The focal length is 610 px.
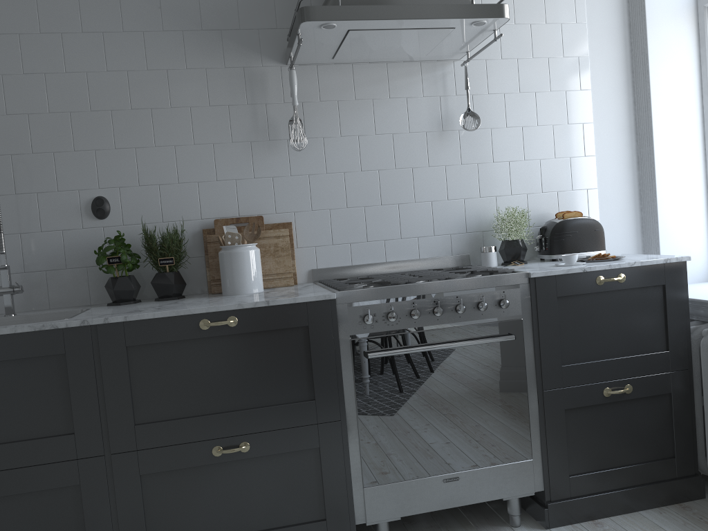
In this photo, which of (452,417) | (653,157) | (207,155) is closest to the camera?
(452,417)

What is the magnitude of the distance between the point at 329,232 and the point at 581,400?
1.31m

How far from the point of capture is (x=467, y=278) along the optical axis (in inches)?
93.3

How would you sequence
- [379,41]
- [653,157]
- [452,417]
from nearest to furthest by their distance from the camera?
[452,417] → [379,41] → [653,157]

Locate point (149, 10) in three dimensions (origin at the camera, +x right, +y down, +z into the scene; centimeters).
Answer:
(-89, -111, 268)

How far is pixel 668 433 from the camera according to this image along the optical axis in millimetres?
2574

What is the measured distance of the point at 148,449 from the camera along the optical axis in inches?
84.5

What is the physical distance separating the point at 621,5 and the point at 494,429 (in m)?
2.25

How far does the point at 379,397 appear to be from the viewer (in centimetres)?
231

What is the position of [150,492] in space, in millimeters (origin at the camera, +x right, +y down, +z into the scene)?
(-718, 801, 2161)

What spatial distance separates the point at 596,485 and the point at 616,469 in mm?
107

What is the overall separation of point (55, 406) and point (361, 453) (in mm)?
1089

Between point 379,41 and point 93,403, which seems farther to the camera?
point 379,41

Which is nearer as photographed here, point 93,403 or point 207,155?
point 93,403

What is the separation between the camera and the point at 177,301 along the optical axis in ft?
8.10

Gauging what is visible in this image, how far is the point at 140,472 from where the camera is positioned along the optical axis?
7.03 feet

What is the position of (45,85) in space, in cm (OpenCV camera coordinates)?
(-131, -76, 260)

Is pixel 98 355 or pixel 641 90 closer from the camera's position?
pixel 98 355

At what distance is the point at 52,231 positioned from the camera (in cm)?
263

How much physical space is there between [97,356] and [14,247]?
0.85 m

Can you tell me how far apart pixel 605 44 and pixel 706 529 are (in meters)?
2.27

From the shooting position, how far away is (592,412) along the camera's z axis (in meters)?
2.50

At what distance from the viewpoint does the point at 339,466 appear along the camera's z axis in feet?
7.49
